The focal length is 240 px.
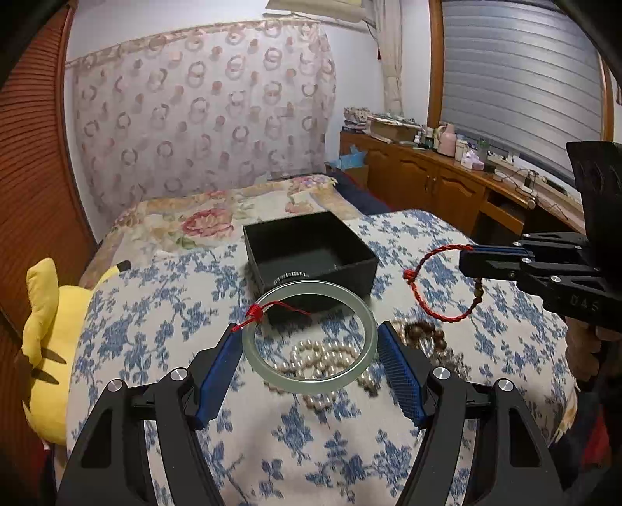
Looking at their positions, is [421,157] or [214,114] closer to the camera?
[421,157]

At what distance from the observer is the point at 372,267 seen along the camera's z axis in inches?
10.10

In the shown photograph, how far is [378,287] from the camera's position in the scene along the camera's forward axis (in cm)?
30.1

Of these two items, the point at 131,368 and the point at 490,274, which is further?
the point at 131,368

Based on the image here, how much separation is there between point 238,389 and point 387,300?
19.6 centimetres

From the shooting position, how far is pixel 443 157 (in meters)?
1.348

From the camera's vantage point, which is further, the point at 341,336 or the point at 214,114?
the point at 214,114

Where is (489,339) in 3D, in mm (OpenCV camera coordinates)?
(218, 91, 221)

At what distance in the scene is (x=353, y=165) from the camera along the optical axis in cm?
185.8

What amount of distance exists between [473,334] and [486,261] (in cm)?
15.9

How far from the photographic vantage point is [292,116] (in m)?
1.806

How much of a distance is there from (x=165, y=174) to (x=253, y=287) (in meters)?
1.907

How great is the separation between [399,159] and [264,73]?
4.308 feet

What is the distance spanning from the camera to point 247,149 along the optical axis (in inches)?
72.42

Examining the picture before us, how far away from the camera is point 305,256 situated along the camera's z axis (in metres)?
0.350

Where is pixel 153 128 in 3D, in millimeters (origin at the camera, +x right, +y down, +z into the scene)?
(-1243, -1078, 1354)

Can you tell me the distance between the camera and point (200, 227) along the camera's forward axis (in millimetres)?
990
